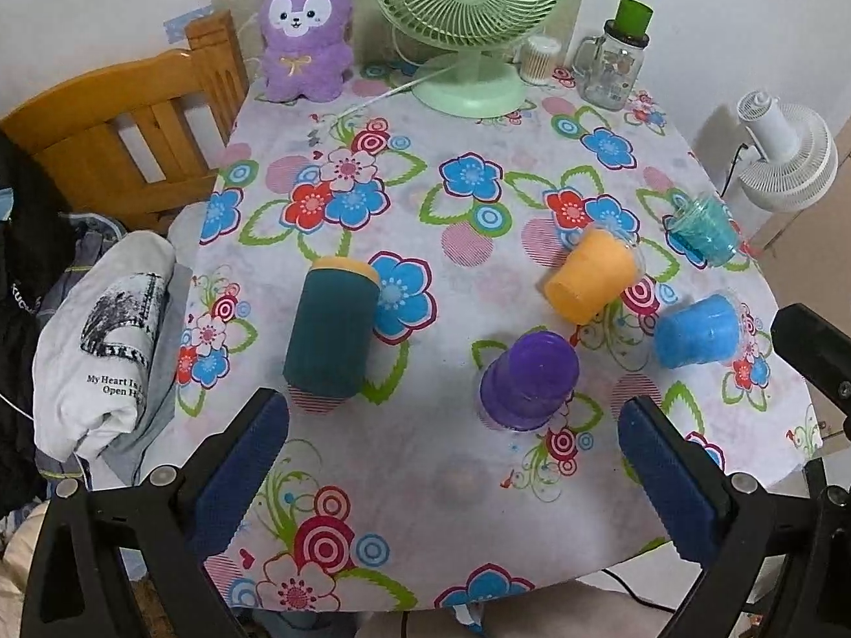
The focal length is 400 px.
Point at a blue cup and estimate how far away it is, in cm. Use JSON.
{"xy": [698, 330], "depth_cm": 32.0}
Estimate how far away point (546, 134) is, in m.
0.529
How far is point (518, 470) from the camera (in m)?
0.304
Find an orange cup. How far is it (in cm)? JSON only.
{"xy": [589, 274], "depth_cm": 34.4}
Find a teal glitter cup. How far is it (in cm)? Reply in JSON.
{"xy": [703, 225], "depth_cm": 39.8}
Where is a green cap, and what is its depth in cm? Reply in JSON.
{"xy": [633, 19], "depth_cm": 44.6}
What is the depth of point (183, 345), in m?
0.330
